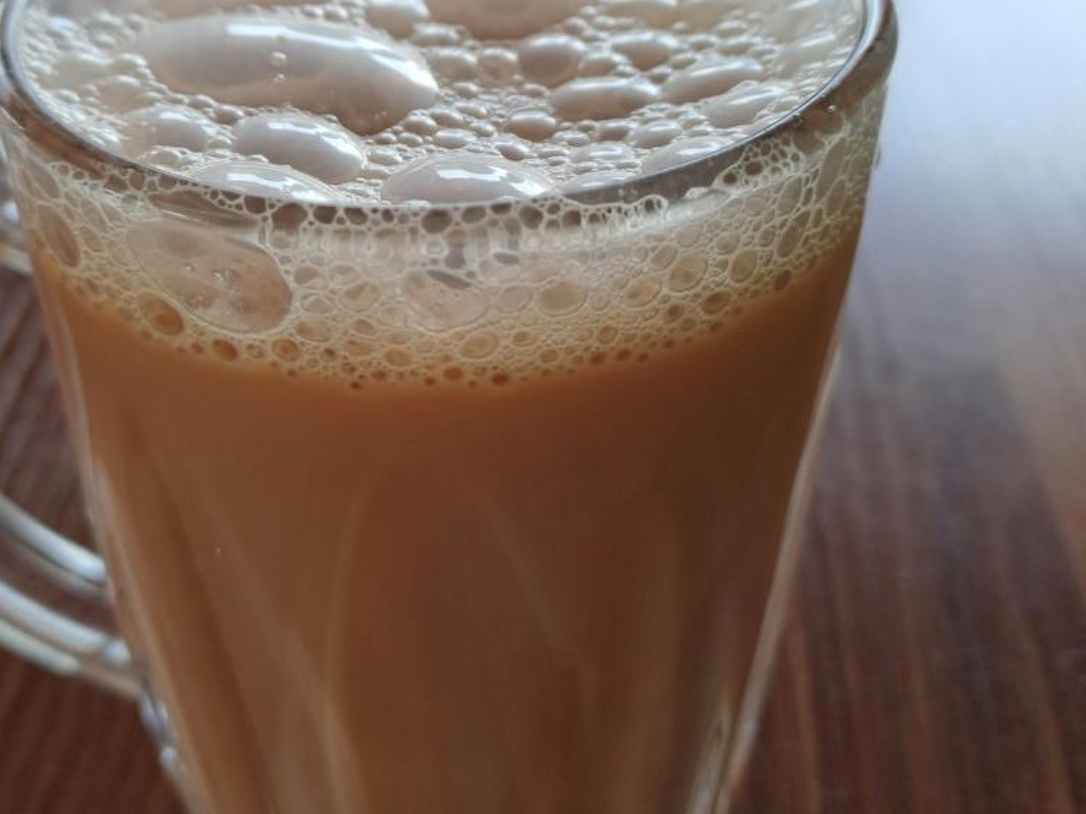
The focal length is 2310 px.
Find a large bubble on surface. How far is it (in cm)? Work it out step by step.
Location: (290, 67)
Edges: (134, 44), (434, 90)
Span in the image = sqrt((434 - 134)^2 + (90 - 44)^2) = 304 px
Real span ≈ 2.8 cm
Depth = focal length * real span / span in the image = 2310 * 2.8 / 304 = 21.3 cm
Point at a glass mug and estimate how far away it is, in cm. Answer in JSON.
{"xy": [378, 479], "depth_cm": 19.6}
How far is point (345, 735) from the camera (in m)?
0.221
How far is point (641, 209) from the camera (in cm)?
18.5
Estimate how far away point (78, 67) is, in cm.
21.6
